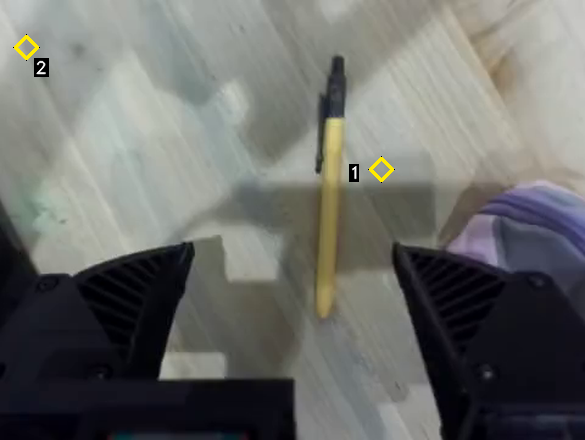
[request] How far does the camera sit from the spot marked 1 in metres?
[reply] The spot marked 1 sits about 0.256 m away.
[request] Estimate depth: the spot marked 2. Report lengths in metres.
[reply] The depth is 0.264 m.
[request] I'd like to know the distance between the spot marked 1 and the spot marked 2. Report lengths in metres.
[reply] Approximately 0.224 m.
